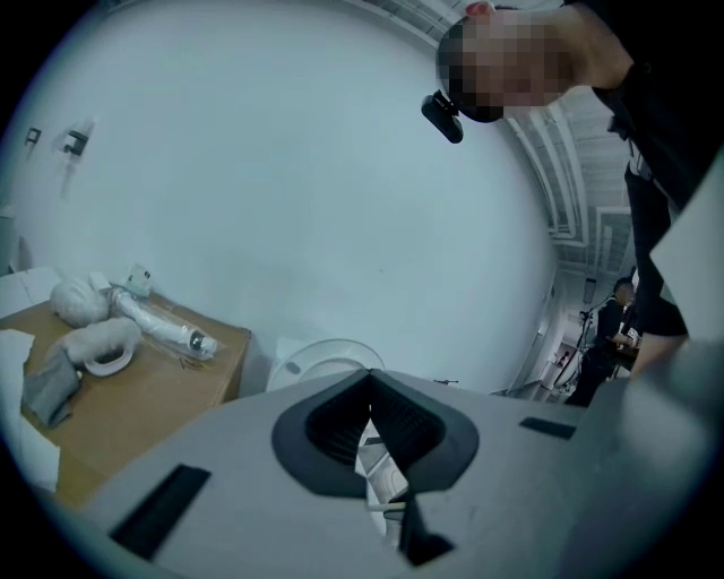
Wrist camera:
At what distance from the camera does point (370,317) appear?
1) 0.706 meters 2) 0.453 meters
1

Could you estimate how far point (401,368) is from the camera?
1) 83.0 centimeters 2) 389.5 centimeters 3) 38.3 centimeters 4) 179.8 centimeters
1

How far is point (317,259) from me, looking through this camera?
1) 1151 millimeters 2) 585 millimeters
2

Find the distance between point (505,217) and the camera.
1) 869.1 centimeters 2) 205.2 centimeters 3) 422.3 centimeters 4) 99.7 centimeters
4

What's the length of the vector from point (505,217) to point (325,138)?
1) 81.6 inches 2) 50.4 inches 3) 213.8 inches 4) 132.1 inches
2

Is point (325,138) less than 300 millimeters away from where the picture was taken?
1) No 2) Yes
1

